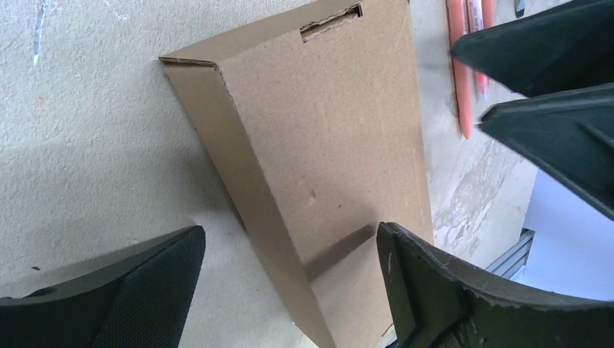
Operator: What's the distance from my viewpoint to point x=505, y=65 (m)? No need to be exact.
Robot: Somewhere near 0.19m.
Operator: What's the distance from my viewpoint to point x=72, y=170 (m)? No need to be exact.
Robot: Somewhere near 0.11m.
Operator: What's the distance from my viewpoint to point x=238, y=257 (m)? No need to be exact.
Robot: Somewhere near 0.17m.
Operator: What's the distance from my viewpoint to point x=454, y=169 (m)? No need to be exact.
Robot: Somewhere near 0.32m.
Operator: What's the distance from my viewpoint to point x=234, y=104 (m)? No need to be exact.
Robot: Somewhere near 0.09m.
